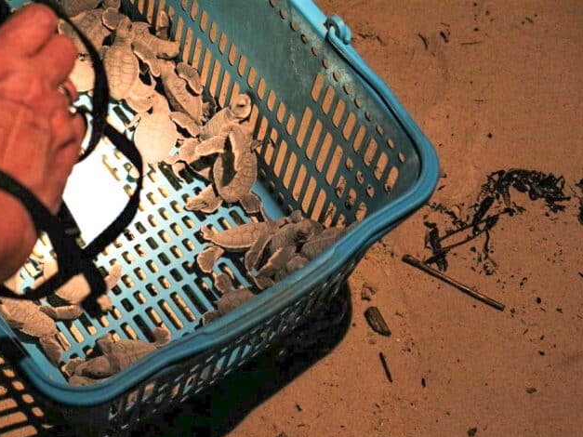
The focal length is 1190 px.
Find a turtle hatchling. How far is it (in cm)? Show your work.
Pixel: (121, 354)
Opposite edges: (75, 373), (170, 333)
Apparent span = √((170 - 75)² + (373 - 333)²) = 103 px
Real span ≈ 7.0 cm
Depth = focal length × real span / apparent span = 1190 × 7.0 / 103 = 80.9 cm
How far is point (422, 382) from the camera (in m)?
0.890
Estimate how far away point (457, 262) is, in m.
0.929
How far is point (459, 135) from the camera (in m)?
0.974
